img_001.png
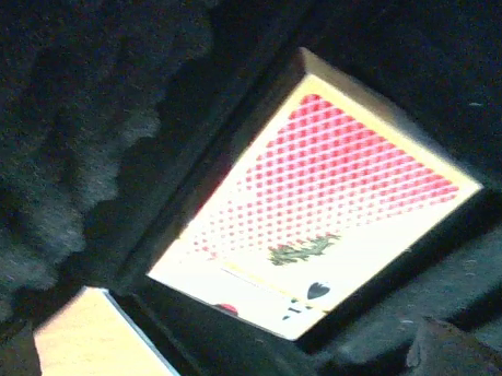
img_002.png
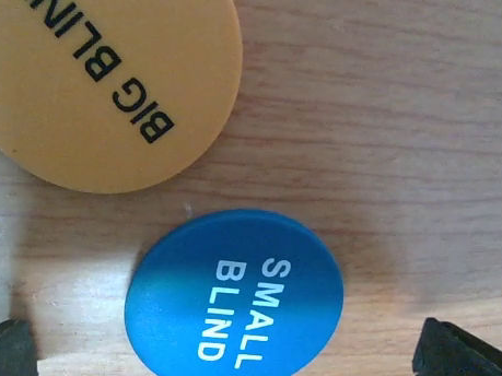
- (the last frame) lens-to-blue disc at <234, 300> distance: 9.4 centimetres
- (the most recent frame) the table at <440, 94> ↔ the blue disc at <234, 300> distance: 6.0 centimetres
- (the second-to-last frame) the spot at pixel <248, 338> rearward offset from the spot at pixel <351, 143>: 6.1 centimetres
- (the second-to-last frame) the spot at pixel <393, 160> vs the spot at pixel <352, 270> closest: The spot at pixel <393, 160>
